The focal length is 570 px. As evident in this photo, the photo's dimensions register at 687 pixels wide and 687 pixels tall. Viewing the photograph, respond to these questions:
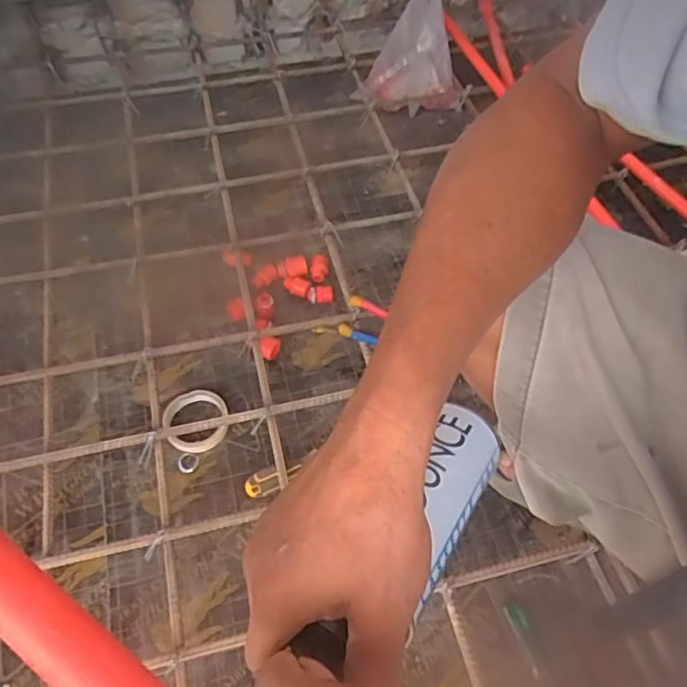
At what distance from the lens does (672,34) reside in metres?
0.281

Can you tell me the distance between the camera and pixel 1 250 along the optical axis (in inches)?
37.11

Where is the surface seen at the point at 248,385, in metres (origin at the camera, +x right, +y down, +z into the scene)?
(-0.144, 0.064, 0.857)

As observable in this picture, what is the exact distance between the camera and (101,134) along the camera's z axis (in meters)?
1.143

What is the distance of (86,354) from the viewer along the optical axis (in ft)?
2.862

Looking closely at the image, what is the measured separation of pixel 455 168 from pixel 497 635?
567 mm

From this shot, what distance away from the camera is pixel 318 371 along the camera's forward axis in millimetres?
877

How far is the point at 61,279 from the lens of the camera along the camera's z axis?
33.77 inches

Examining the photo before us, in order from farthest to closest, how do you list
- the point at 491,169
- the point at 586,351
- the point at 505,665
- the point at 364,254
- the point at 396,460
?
the point at 364,254, the point at 505,665, the point at 586,351, the point at 491,169, the point at 396,460

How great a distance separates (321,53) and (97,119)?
0.603 m

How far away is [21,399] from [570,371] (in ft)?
2.477

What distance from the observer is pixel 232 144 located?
43.14 inches

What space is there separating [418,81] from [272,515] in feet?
3.689

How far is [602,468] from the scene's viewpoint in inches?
17.63

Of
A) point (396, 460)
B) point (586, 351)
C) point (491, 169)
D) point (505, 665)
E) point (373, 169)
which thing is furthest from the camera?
point (373, 169)

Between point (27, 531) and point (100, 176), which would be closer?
point (27, 531)

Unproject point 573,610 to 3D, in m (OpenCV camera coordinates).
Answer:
(0.273, 0.318, 0.690)

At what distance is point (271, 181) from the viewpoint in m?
1.036

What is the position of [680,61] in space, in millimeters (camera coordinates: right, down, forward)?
(161, -135, 284)

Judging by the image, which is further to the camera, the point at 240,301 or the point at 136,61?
the point at 136,61

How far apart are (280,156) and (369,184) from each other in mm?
186

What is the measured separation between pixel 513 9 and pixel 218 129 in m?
0.933
